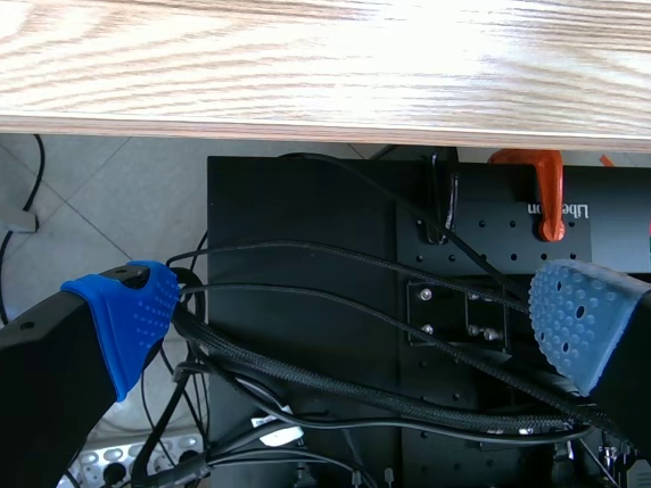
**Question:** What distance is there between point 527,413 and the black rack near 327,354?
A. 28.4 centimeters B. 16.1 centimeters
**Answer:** B. 16.1 centimeters

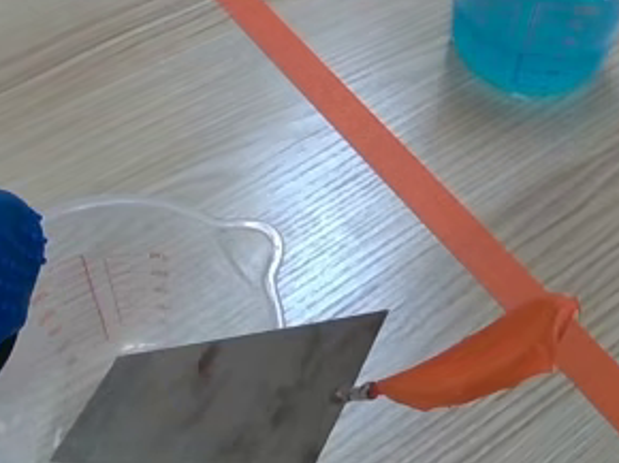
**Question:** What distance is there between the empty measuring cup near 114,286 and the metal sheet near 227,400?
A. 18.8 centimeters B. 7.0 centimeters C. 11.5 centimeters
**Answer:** B. 7.0 centimeters

